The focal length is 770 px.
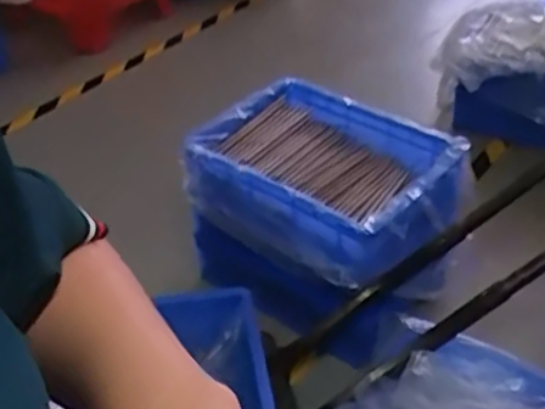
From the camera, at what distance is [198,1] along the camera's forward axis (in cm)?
220.2

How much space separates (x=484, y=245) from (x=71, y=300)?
1.156 m

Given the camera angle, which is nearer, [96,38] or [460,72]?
[460,72]

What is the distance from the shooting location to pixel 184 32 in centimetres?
214.5

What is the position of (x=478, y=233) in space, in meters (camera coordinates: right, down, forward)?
(0.380, 0.053, 1.402)

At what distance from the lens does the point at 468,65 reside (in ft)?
5.460

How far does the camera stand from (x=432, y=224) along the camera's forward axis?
1209 mm

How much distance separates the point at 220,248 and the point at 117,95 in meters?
0.908

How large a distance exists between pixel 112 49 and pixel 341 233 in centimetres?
116.0

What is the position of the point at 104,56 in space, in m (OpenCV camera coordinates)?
(-0.454, -0.399, 2.089)

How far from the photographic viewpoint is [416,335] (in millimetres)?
1162

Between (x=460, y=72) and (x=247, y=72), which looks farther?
(x=247, y=72)

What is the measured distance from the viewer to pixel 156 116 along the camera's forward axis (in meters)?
2.102

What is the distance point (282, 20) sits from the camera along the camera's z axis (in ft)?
7.227

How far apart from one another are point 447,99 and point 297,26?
60.1 centimetres

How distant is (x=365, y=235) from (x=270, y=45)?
3.787 ft

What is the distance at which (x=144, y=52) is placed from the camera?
2112mm

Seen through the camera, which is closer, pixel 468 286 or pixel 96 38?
pixel 468 286

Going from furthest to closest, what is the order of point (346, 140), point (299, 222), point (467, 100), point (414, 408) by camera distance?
1. point (467, 100)
2. point (346, 140)
3. point (299, 222)
4. point (414, 408)

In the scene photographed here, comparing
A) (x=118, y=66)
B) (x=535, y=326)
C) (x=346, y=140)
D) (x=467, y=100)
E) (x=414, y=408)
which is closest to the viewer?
(x=414, y=408)

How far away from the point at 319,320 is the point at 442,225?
0.824 ft

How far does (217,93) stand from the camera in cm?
212.9

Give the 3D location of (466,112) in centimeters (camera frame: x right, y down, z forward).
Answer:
(45.2, -21.4, 177.4)
